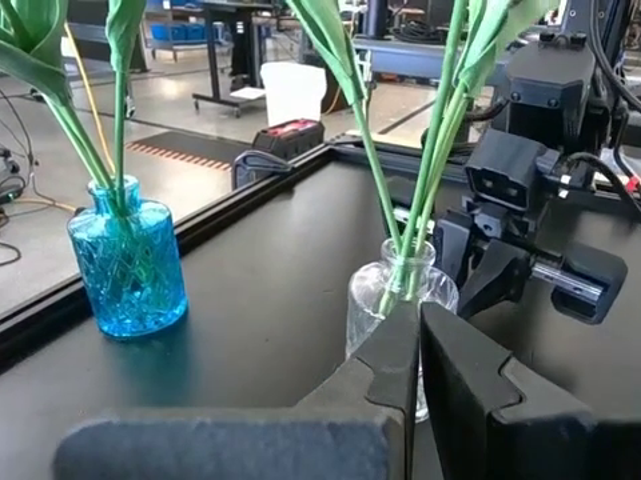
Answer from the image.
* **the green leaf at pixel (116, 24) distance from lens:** 9 inches.
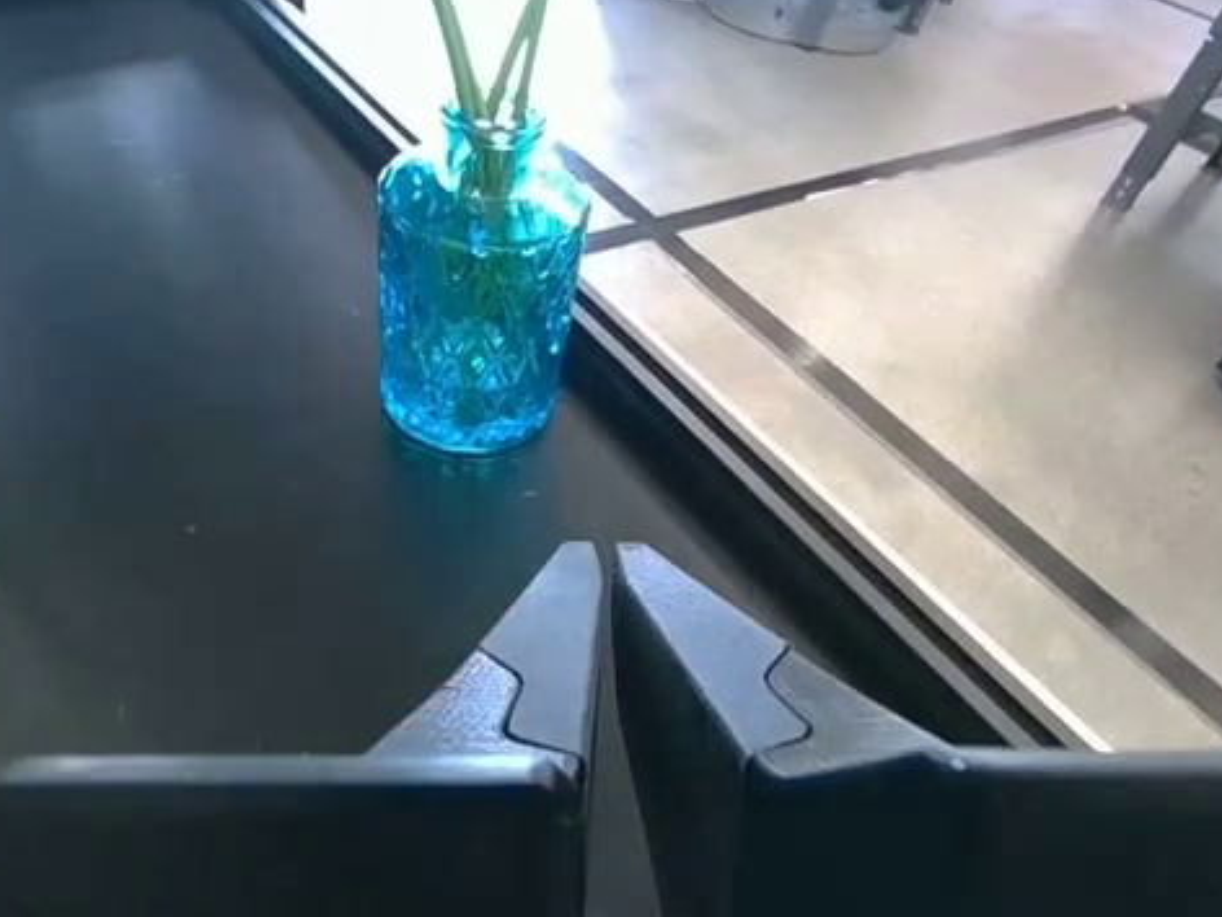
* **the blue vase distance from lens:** 9 inches.
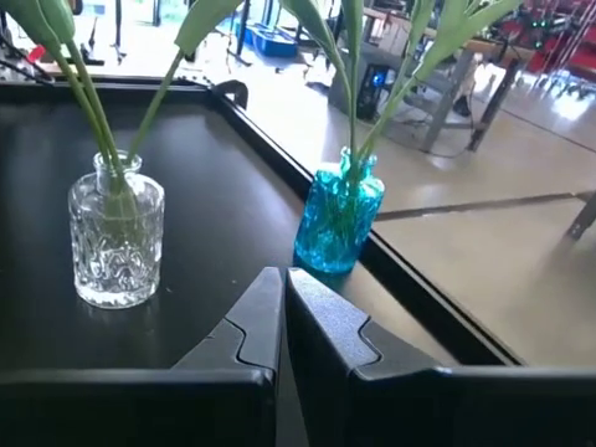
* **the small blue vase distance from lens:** 13 inches.
